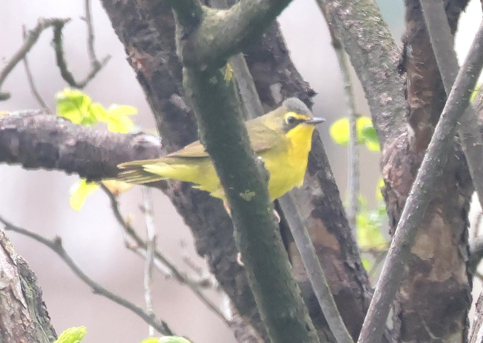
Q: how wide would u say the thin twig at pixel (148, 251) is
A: It measures about 0.5 cm.
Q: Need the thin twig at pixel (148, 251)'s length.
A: About 9.6 cm.
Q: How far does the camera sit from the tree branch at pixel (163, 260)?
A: 60.5 cm.
